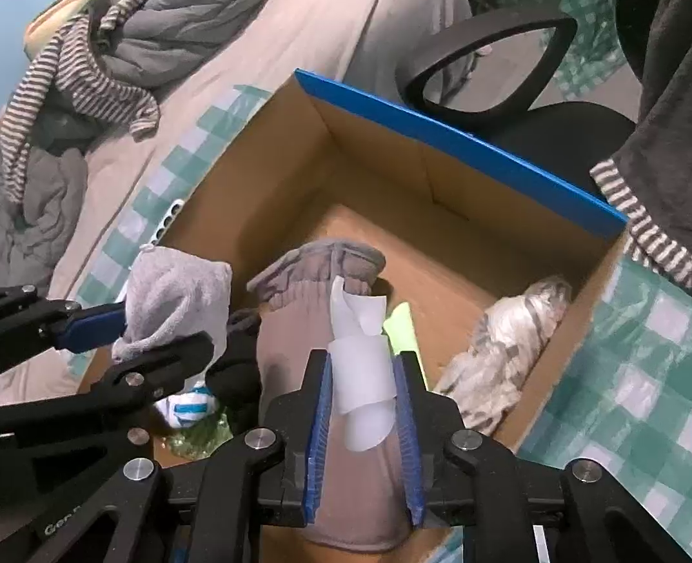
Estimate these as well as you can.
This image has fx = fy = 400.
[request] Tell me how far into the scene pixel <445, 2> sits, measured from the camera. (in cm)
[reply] 85.2 cm
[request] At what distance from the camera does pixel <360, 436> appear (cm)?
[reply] 12.2 cm
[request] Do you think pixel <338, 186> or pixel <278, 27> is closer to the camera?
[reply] Pixel <338, 186>
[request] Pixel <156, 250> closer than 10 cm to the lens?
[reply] No
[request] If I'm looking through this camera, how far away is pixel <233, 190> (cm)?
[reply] 26.2 cm
